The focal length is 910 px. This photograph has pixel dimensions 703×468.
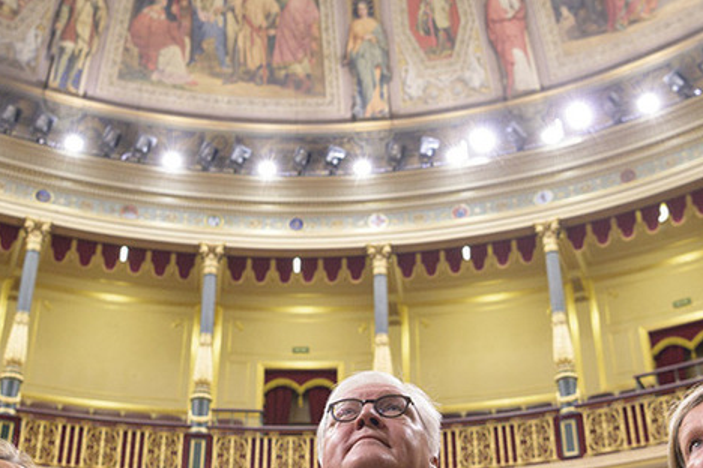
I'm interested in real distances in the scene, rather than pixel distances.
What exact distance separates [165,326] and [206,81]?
3957 millimetres

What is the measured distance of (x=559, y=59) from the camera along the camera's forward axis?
14.2 m

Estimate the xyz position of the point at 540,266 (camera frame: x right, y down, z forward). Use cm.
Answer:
(294, 51, 1410)

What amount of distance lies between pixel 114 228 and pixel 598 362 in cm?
742

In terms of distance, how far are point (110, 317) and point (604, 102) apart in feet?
27.1

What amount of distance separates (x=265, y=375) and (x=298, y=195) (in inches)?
116

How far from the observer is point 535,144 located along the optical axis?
1372cm

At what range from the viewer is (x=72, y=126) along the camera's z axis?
13835 mm

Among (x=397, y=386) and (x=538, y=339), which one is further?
(x=538, y=339)

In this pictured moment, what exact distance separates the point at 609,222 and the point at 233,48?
6.55 metres

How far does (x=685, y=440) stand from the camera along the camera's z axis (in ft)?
6.71

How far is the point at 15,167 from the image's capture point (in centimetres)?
1299

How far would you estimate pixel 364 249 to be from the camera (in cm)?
1352

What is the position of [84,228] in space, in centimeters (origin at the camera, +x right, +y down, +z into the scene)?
(-380, -6, 1304)

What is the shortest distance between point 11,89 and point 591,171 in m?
8.53

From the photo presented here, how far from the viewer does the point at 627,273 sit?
13940 mm

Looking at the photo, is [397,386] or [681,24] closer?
[397,386]

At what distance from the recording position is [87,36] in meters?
14.3

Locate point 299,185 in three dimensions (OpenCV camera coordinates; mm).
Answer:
(-788, -732, 13957)

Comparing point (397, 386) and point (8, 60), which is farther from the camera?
point (8, 60)

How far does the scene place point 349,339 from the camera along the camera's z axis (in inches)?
575
